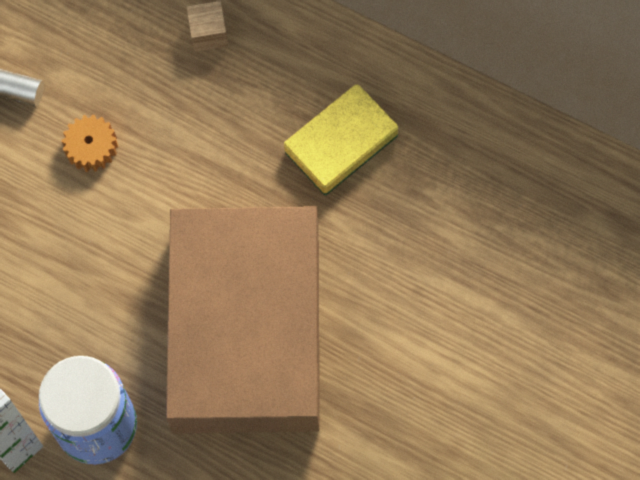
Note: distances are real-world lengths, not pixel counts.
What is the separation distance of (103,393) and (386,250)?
1.081ft

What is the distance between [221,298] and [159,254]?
110 millimetres

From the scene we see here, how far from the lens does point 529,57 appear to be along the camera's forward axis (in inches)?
90.36

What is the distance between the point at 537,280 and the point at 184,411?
36.7 centimetres

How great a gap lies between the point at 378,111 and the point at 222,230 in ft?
0.67

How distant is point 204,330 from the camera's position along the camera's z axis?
6.387 ft

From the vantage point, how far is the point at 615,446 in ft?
6.43

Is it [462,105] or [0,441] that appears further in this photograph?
[462,105]

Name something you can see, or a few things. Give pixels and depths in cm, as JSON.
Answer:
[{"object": "block", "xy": [207, 26], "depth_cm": 207.4}, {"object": "jar", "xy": [87, 410], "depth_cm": 186.5}]

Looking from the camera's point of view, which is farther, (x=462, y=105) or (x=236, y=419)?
(x=462, y=105)

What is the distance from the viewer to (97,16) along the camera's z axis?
211.9 centimetres

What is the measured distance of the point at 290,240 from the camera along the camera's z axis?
1.97 m

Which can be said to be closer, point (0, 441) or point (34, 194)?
point (0, 441)

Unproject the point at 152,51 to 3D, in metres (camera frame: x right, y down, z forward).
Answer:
(-0.169, -0.190, 2.105)

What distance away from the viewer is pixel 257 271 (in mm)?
1963

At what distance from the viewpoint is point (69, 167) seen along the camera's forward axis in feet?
6.78

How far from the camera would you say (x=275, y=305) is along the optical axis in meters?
1.95

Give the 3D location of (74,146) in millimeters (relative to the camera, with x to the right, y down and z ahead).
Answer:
(-242, -92, 2053)
